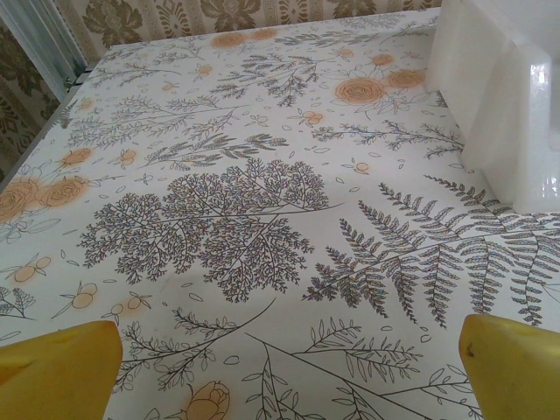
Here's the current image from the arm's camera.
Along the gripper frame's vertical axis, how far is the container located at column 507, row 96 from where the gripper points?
51 mm up.
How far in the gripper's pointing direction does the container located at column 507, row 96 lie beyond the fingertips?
~97 mm.
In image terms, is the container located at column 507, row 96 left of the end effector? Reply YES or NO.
NO.
